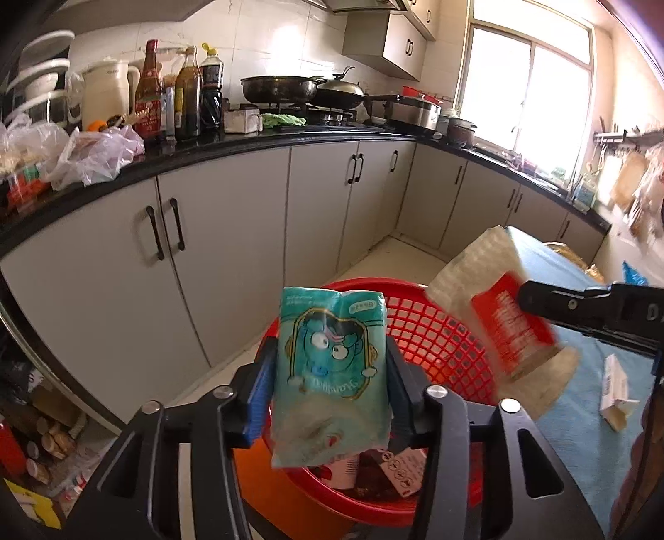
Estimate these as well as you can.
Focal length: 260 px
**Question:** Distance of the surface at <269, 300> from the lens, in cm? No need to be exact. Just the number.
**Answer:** 93

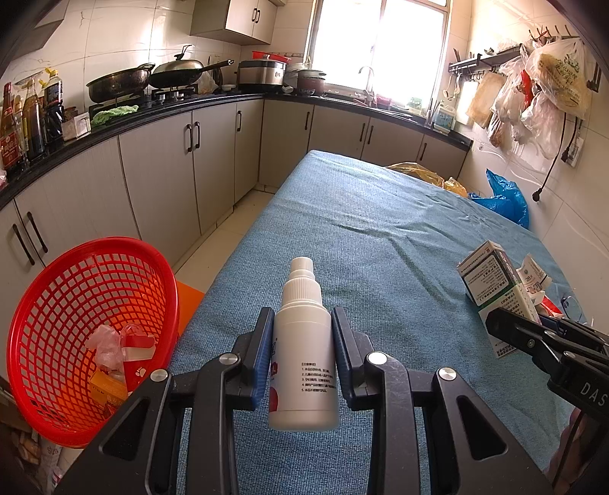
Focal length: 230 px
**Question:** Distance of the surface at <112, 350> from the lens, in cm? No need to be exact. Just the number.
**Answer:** 18

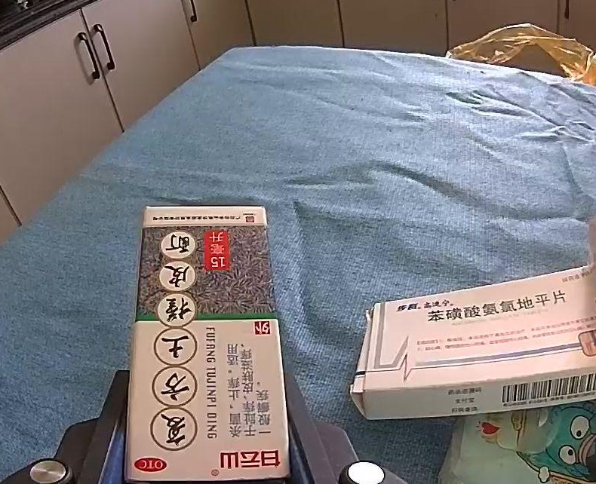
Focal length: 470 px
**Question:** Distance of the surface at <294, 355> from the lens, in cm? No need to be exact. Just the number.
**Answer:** 19

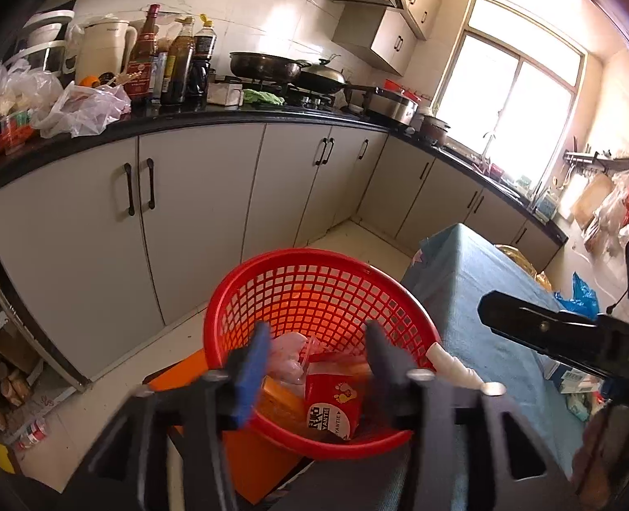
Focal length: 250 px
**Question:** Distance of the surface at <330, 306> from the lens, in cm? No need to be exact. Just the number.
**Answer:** 29

